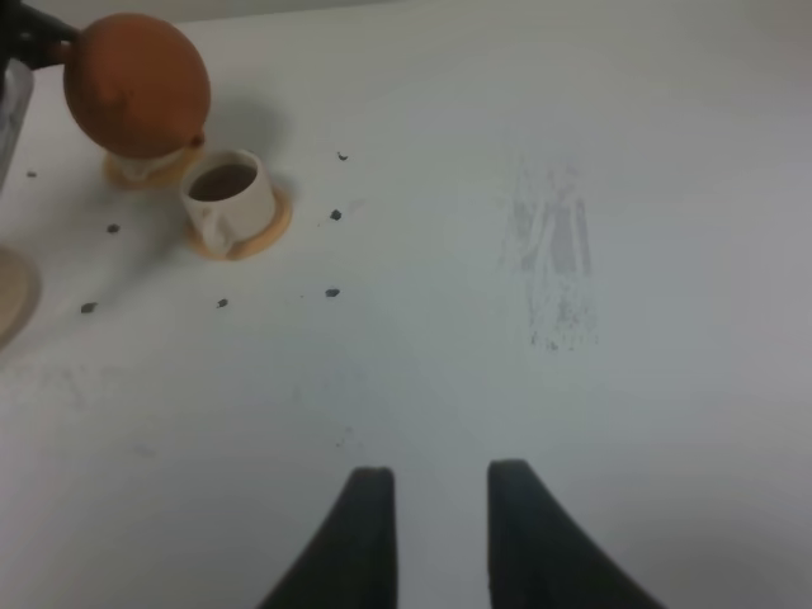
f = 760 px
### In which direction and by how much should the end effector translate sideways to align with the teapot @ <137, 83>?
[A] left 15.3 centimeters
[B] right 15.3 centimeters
A

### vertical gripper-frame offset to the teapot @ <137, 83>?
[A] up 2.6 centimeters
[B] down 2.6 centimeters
A

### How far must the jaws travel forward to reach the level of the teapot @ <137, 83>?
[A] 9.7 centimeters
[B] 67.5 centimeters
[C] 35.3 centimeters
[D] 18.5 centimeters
C

